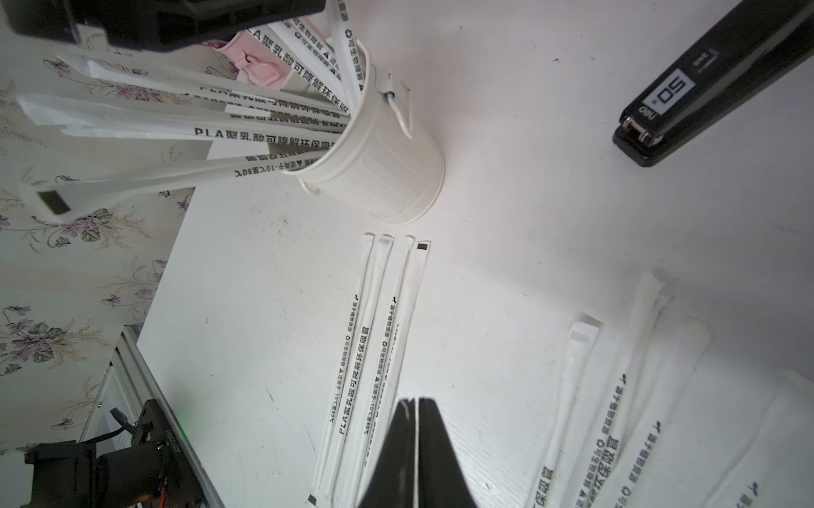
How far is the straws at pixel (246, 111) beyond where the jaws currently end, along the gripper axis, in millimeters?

155 millimeters

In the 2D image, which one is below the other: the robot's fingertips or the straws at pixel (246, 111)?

the robot's fingertips

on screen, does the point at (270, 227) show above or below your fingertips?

above

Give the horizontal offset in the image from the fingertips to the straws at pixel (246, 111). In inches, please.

4.5 inches left

